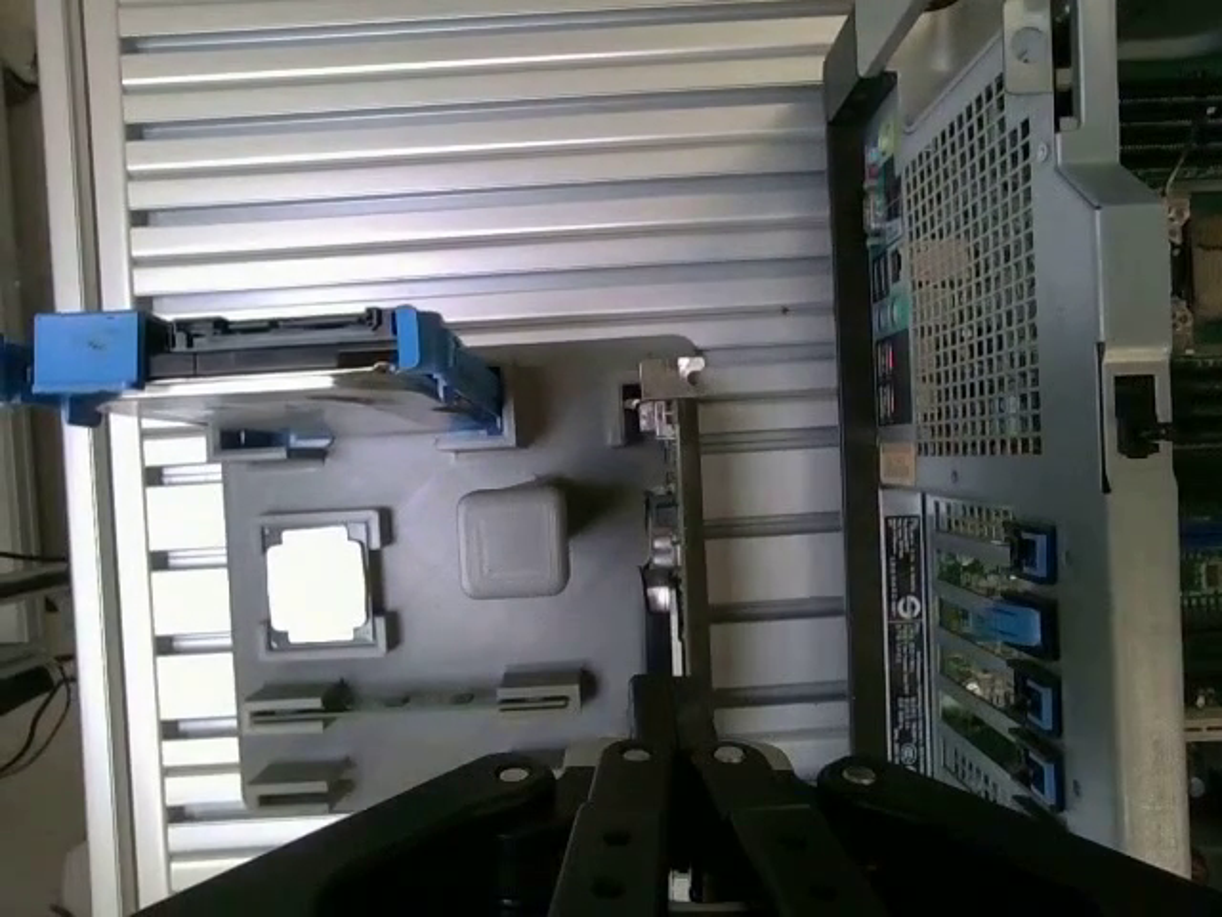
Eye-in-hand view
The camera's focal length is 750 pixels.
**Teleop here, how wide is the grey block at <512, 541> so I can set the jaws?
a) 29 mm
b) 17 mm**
a

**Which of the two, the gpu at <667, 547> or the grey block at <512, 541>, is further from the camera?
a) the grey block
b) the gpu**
b

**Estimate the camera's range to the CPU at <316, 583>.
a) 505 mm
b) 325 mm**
b

